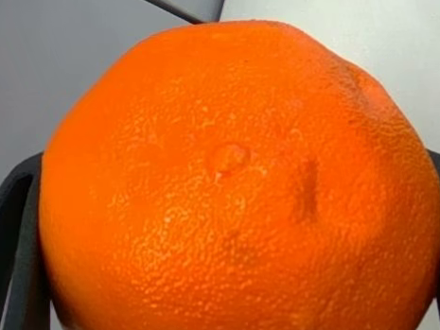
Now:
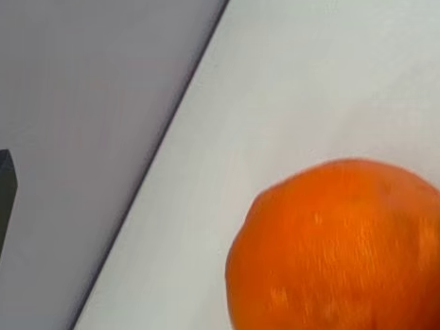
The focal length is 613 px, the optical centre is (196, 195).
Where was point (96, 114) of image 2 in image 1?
hidden
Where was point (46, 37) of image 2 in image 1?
[49, 125]
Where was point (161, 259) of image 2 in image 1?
hidden
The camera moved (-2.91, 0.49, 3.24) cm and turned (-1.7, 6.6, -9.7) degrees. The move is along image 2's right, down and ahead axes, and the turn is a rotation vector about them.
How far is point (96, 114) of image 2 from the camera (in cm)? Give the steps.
In image 1: hidden, so can't triangulate
Depth ≈ 22.1 cm
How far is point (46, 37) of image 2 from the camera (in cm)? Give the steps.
In image 1: (49, 125)
Lens distortion: small
Corrected for the turn = (49, 125) rotated by (1.7, -6.6, 9.7) degrees = (-12, 73)
Shift in x = -12 − 46 = -58 px
Pixels from centre = -12 − 196 = -208 px
Depth = (focal length × move right − pixels from centre × move ahead) ÷ shift = (613 × (-2.91) − (-208) × 3.24) ÷ (-58) = (-1783.83 − (-673.92)) ÷ (-58) = -1109.91 ÷ (-58) = 19.1 cm
